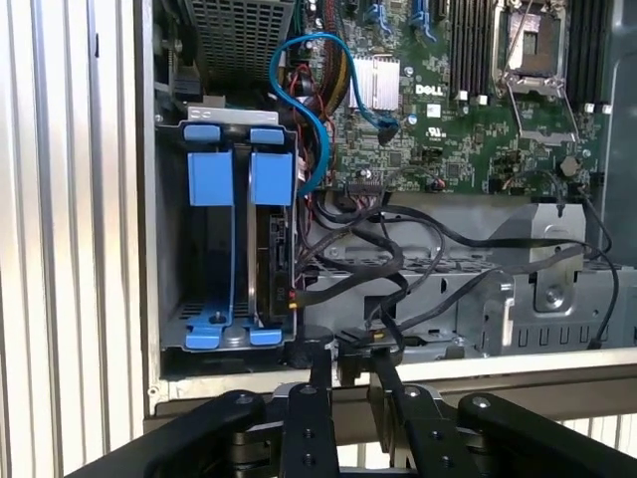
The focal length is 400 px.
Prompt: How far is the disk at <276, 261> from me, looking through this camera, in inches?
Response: 8.3

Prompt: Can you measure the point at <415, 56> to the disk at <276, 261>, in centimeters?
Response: 25.0

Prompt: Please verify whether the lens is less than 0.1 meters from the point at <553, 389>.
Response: no

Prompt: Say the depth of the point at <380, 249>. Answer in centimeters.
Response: 37.1

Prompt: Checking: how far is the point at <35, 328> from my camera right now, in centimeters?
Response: 31.8

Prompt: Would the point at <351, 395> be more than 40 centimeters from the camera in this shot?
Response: no

